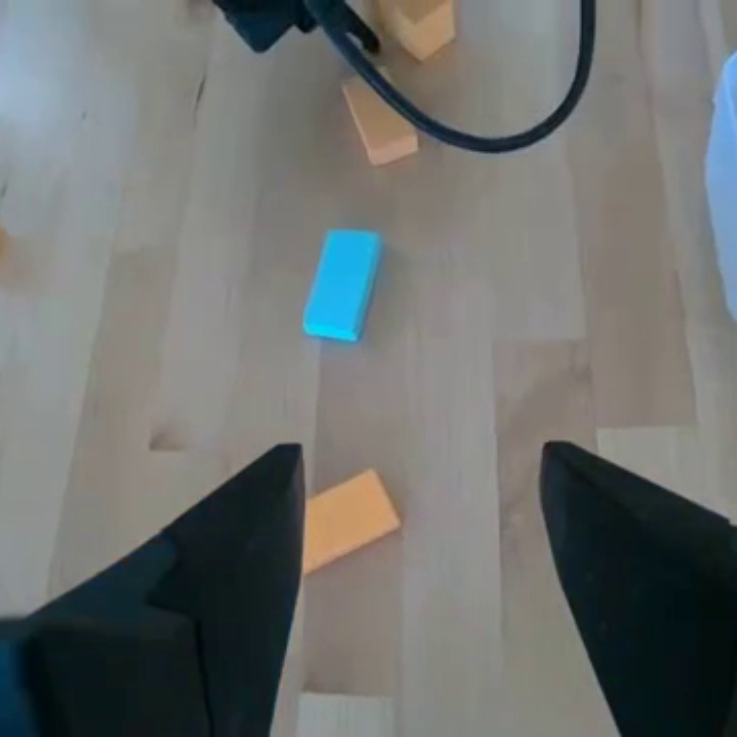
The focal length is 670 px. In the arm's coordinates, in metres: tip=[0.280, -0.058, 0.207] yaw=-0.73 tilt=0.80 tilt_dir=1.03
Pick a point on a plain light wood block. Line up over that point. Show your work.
Plain light wood block: at (324, 707)
Going straight down, the gripper lands at: (486, 603)
Offset right in the image ≈ -0.077 m
Offset up in the image ≈ -0.045 m
Image right, in the arm's axes = (cos(yaw), sin(yaw)) = (cos(-0.73), sin(-0.73)) = (0.745, -0.667)
Image up, in the arm's axes = (-sin(yaw), cos(yaw)) = (0.667, 0.745)
Move = offset right × image right + offset up × image up = -0.077 × (0.745, -0.667) + (-0.045) × (0.667, 0.745) = (-0.087, 0.018) m
Target = tip + move = (0.280, -0.058) + (-0.087, 0.018) = (0.193, -0.040) m
Distance to move = √((-0.087)² + 0.018²) = 0.089 m
Lined up before the move (within 0.02 m)? 0.089 ≥ 0.02, so no
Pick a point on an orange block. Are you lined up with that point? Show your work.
Orange block: at (353, 518)
Going straight down, the gripper lands at: (486, 603)
Offset right in the image ≈ -0.060 m
Offset up in the image ≈ 0.038 m
Image right, in the arm's axes = (cos(yaw), sin(yaw)) = (cos(-0.73), sin(-0.73)) = (0.745, -0.667)
Image up, in the arm's axes = (-sin(yaw), cos(yaw)) = (0.667, 0.745)
Move = offset right × image right + offset up × image up = -0.060 × (0.745, -0.667) + 0.038 × (0.667, 0.745) = (-0.019, 0.068) m
Target = tip + move = (0.280, -0.058) + (-0.019, 0.068) = (0.261, 0.010) m
Distance to move = √((-0.019)² + 0.068²) = 0.071 m
Lined up (within 0.02 m)? 0.071 ≥ 0.02, so no
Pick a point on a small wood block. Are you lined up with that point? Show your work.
Small wood block: at (389, 136)
Going straight down, the gripper lands at: (486, 603)
Offset right in the image ≈ -0.038 m
Offset up in the image ≈ 0.267 m
Image right, in the arm's axes = (cos(yaw), sin(yaw)) = (cos(-0.73), sin(-0.73)) = (0.745, -0.667)
Image up, in the arm's axes = (-sin(yaw), cos(yaw)) = (0.667, 0.745)
Move = offset right × image right + offset up × image up = -0.038 × (0.745, -0.667) + 0.267 × (0.667, 0.745) = (0.150, 0.224) m
Target = tip + move = (0.280, -0.058) + (0.150, 0.224) = (0.430, 0.166) m
Distance to move = √(0.150² + 0.224²) = 0.270 m
Lined up (within 0.02 m)? 0.270 ≥ 0.02, so no
